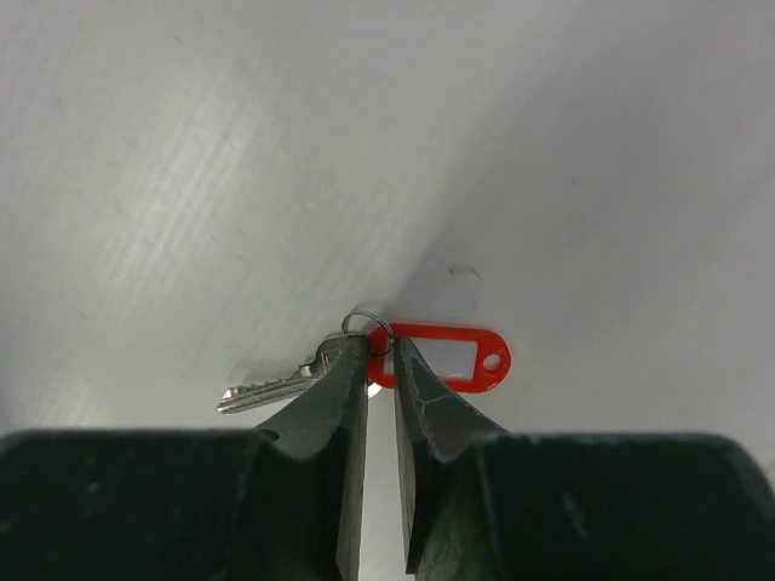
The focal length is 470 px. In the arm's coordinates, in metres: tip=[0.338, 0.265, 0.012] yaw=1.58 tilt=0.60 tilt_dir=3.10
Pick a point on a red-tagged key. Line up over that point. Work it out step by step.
Red-tagged key: pixel (491, 357)
Spot straight below the gripper: (381, 342)
Gap right in the picture ≈ 0.036 m
Gap up in the picture ≈ -0.006 m
Picture right, in the arm's axes = (cos(yaw), sin(yaw)) = (cos(1.58), sin(1.58)) = (-0.009, 1.000)
Picture up, in the arm's axes = (-sin(yaw), cos(yaw)) = (-1.000, -0.009)
Move = gap right × picture right + gap up × picture up = 0.036 × (-0.009, 1.000) + (-0.006) × (-1.000, -0.009) = (0.006, 0.036) m
Goal = tip + move = (0.338, 0.265) + (0.006, 0.036) = (0.344, 0.301) m
Distance to move = √(0.006² + 0.036²) = 0.036 m
Lined up already (within 0.02 m)? 0.036 ≥ 0.02, so no
